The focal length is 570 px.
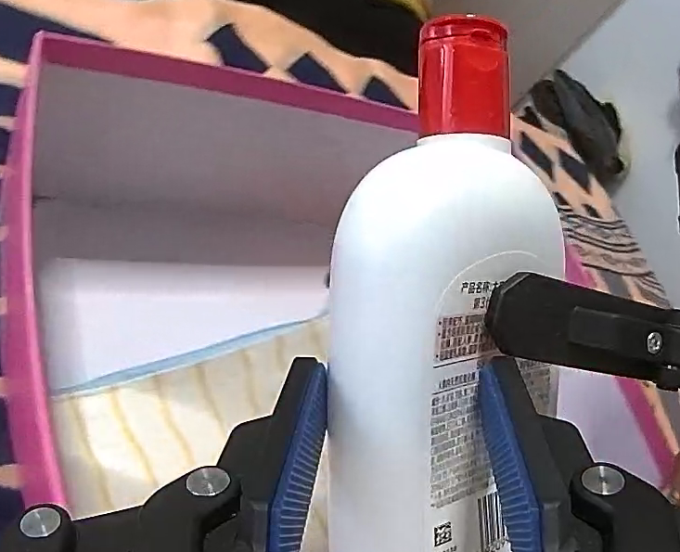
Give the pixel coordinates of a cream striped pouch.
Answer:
(182, 411)

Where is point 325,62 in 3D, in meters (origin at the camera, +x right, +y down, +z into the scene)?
(-0.017, -0.195, 0.502)

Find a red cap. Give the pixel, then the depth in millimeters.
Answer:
(465, 77), 122 millimeters

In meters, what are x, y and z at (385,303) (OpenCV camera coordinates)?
(0.009, 0.006, 0.115)

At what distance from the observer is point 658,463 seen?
27.3 cm

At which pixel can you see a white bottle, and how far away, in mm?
(446, 365), 117 mm

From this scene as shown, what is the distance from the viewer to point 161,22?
0.402m

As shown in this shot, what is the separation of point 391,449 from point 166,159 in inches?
7.98

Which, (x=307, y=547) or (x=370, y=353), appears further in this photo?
(x=307, y=547)

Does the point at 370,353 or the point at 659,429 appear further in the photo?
the point at 659,429

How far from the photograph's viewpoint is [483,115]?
0.123m

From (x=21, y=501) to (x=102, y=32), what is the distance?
0.314m

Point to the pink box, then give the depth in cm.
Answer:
(19,244), 15.0 cm

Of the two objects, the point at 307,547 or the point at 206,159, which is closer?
the point at 307,547

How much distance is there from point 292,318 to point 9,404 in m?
0.163

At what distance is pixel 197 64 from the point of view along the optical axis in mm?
225

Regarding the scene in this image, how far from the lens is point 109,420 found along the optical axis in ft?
0.696

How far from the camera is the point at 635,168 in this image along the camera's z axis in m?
1.589

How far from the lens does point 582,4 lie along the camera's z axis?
1712mm

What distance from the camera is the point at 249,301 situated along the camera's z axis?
0.308 meters

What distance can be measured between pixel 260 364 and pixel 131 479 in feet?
0.268
